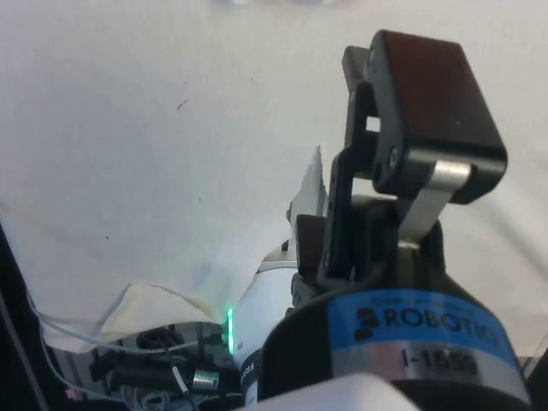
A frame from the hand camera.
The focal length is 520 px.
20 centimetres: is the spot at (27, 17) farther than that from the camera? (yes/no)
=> Yes
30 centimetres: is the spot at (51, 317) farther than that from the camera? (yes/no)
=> Yes
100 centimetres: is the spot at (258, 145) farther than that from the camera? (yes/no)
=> No
